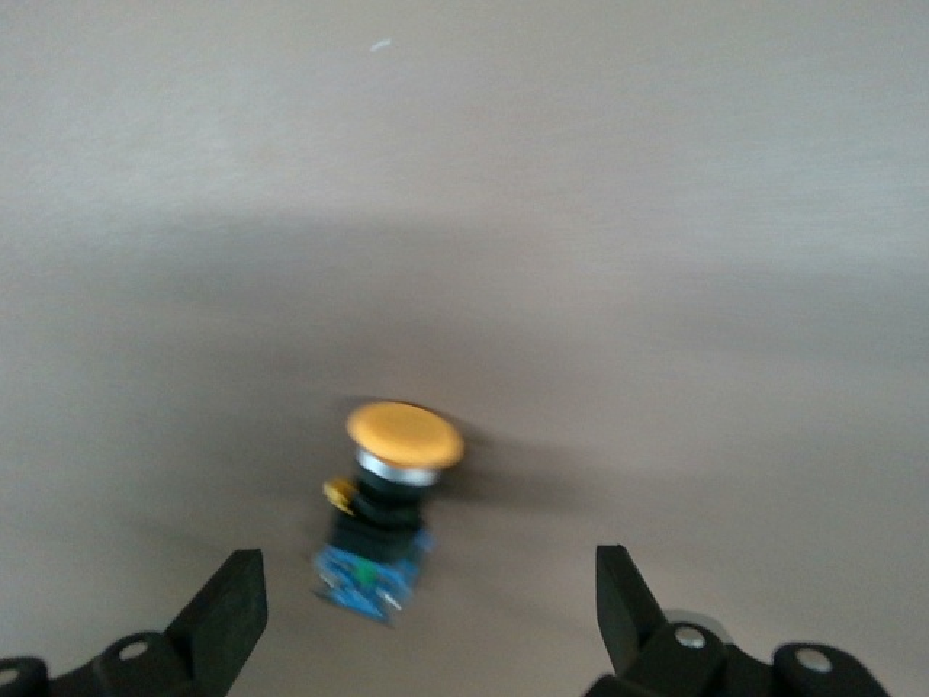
**At which pixel can you see the button, and how far away, in centimeters?**
[389, 506], 20.7 cm

